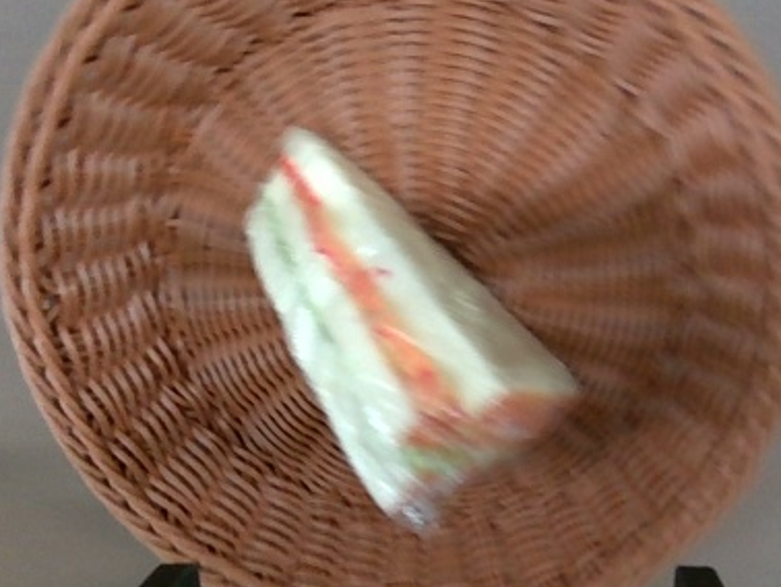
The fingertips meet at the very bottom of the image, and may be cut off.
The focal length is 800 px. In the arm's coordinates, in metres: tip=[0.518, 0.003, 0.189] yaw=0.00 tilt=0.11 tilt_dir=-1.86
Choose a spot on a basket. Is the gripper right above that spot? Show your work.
Basket: at (449, 15)
Spot straight below the gripper: (465, 447)
Offset right in the image ≈ -0.011 m
Offset up in the image ≈ 0.125 m
Image right, in the arm's axes = (cos(yaw), sin(yaw)) = (cos(0.00), sin(0.00)) = (1.000, 0.000)
Image up, in the arm's axes = (-sin(yaw), cos(yaw)) = (0.000, 1.000)
Move = offset right × image right + offset up × image up = -0.011 × (1.000, 0.000) + 0.125 × (0.000, 1.000) = (-0.011, 0.125) m
Target = tip + move = (0.518, 0.003) + (-0.011, 0.125) = (0.507, 0.128) m
Distance to move = √((-0.011)² + 0.125²) = 0.125 m
Lined up (within 0.02 m)? 0.125 ≥ 0.02, so no
